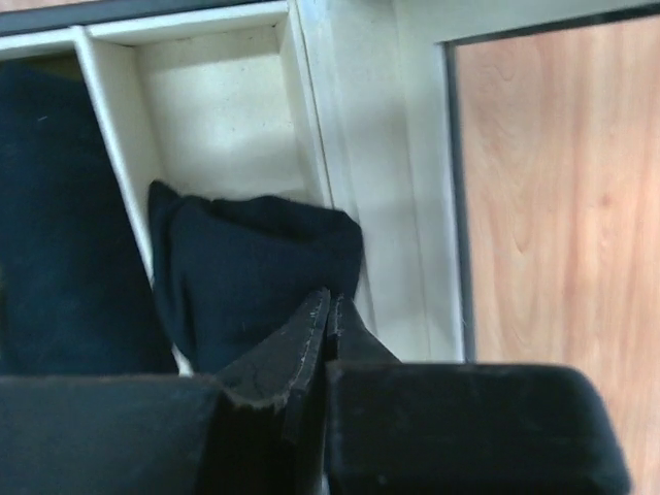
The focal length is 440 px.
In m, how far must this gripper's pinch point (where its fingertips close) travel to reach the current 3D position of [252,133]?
0.076

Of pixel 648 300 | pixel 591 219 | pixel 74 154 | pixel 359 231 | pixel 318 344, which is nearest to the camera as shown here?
pixel 318 344

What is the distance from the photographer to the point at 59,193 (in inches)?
5.06

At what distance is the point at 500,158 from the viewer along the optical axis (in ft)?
0.683

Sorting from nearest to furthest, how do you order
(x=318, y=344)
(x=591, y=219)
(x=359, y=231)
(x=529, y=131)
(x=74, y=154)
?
(x=318, y=344), (x=74, y=154), (x=359, y=231), (x=529, y=131), (x=591, y=219)

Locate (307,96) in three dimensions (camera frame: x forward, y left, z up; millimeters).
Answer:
(158, 8, 54)

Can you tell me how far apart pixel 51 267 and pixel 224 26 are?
97 mm

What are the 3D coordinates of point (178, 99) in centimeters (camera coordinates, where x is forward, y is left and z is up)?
(17.0, 5.7, 5.6)

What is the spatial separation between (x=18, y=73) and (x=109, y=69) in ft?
0.078

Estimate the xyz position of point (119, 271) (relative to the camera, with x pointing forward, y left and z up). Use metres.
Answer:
(0.141, 0.066, -0.008)

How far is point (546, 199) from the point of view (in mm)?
221

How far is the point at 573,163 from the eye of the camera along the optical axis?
0.217 meters

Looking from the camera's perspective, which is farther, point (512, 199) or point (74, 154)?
point (512, 199)

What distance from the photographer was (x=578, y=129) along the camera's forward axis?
0.211 m

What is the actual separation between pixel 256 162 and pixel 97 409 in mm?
158

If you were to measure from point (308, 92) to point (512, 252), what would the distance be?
0.137 metres

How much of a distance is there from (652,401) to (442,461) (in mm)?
350

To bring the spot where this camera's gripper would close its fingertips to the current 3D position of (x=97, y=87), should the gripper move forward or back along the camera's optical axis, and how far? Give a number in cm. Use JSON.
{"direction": "back", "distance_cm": 2.5}

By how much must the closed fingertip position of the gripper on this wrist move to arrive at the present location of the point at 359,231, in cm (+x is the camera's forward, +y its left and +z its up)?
(1.1, -1.0, 2.3)

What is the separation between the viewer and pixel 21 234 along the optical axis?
0.421 ft

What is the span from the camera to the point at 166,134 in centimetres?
17.3

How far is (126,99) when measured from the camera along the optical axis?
0.478 ft

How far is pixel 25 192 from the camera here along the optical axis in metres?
0.126

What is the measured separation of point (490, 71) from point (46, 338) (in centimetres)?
19.7

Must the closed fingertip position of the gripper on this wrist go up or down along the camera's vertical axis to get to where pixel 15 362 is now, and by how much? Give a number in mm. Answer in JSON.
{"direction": "down", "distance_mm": 18}

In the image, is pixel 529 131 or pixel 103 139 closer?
pixel 103 139

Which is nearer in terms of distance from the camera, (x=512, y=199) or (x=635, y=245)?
(x=512, y=199)
